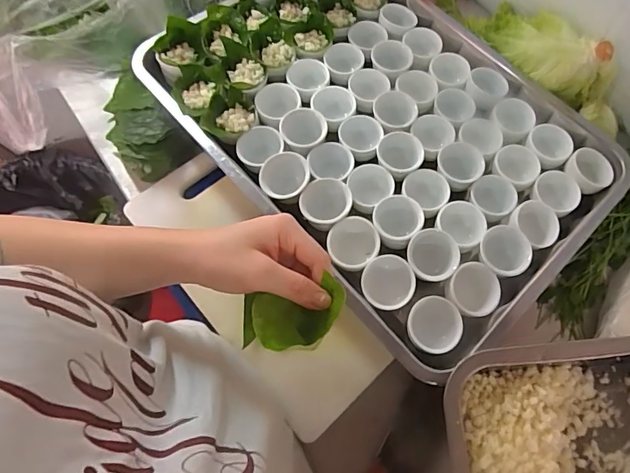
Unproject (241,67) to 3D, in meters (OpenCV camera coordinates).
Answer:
(-0.081, -0.195, 0.512)

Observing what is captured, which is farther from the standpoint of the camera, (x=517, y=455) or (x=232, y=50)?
(x=232, y=50)

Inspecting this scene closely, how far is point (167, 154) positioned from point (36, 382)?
0.32m

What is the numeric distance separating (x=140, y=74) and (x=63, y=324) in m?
0.35

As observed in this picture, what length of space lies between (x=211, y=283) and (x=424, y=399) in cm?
22.9

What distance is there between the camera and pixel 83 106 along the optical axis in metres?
0.60

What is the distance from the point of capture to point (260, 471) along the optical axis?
0.981 feet

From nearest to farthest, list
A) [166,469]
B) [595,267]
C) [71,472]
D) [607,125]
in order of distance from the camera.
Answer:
[71,472] → [166,469] → [595,267] → [607,125]

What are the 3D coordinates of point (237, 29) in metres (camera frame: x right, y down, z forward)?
(-0.089, -0.247, 0.529)

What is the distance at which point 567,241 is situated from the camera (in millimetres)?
408

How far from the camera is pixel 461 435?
335mm

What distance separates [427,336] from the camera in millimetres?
412

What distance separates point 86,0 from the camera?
0.50m

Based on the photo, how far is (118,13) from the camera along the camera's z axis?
19.60 inches

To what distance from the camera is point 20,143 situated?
1.801 ft

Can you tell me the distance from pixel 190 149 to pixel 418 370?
0.33m

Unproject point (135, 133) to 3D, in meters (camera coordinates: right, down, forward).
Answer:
(-0.193, -0.116, 0.523)

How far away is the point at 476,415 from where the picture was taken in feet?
1.16

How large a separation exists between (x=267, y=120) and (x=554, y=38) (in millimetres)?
353

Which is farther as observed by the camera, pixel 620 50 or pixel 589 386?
pixel 620 50

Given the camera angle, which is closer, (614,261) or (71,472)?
(71,472)

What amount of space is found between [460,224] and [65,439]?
0.37 meters

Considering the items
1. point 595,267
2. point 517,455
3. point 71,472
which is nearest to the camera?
point 71,472
